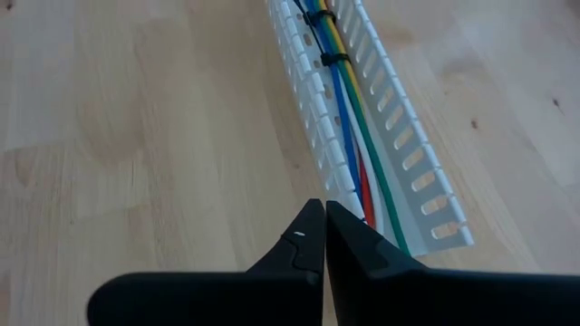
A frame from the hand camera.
The camera sees pixel (159, 50) at a depth of twenty-two centimetres.
Pixel (290, 73) lies at roughly twenty-one centimetres from the camera.
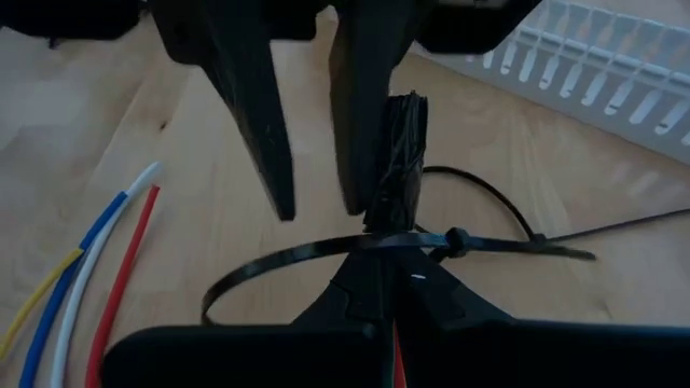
The camera sees pixel (214, 199) at a depth of twenty-two centimetres.
The sheath seen at (398, 152) lies at roughly ten centimetres from the camera.
